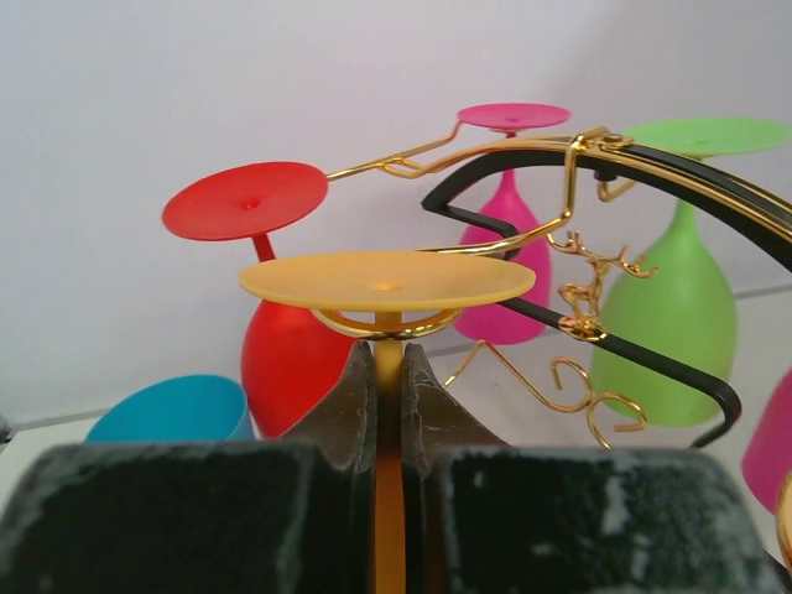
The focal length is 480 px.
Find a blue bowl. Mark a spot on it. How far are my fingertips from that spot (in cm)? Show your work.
Where the fingertips would meet: pixel (392, 358), depth ≈ 14.9 cm
Blue bowl: pixel (191, 407), depth ≈ 28.8 cm
Ahead = object depth - fingertip depth = 28.8 - 14.9 = 13.9 cm
Right of the fingertips ≈ -12.3 cm
Down from the fingertips ≈ 4.8 cm
Distance = sqrt(ahead^2 + right^2 + down^2) = sqrt(13.9^2 + (-12.3)^2 + 4.8^2) = 19.2 cm
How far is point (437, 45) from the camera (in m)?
0.447
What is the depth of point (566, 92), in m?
0.489
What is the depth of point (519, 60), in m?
0.465
